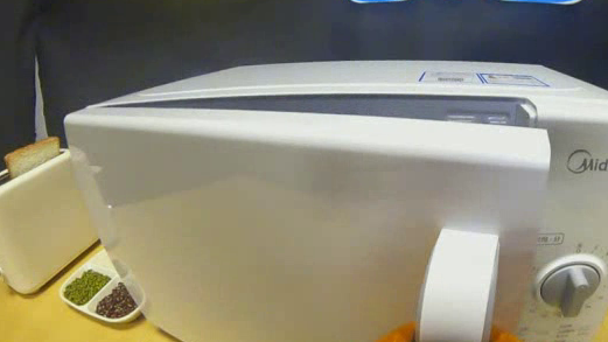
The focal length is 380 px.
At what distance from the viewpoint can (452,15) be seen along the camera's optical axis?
0.477 metres

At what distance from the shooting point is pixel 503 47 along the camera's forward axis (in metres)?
0.461

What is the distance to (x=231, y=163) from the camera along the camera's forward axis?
0.153 metres

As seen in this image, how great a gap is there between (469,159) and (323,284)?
8.9cm

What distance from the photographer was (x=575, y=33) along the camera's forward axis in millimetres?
407

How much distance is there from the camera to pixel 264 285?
0.586 feet

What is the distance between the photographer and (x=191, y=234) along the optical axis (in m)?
0.193

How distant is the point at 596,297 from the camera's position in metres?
0.166

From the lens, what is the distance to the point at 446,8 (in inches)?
18.78

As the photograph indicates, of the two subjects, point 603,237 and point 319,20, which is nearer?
point 603,237

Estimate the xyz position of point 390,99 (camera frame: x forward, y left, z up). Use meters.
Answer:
(0.171, -0.038, 0.038)

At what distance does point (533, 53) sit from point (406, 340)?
506mm

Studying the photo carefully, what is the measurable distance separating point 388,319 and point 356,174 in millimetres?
75

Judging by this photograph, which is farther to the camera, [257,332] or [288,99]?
[257,332]

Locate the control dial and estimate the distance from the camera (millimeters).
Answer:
(571, 285), 161 millimeters

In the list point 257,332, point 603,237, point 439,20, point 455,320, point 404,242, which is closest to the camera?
point 455,320

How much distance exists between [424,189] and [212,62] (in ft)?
1.985

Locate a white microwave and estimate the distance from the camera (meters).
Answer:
[596, 173], 0.138 meters

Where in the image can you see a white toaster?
(29,221)

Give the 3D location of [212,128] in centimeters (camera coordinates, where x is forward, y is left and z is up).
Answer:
(15.6, 3.9, 1.9)
